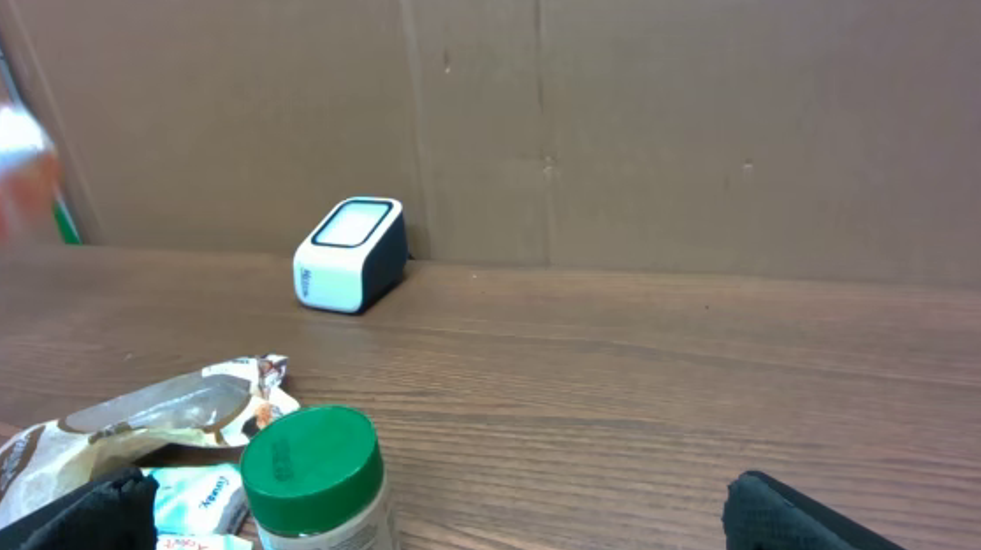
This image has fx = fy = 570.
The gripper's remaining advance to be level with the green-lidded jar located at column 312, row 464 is 0.134 metres.
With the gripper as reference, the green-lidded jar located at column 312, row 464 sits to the left.
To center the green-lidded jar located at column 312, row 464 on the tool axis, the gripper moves 0.066 metres to the left and 0.112 metres down.
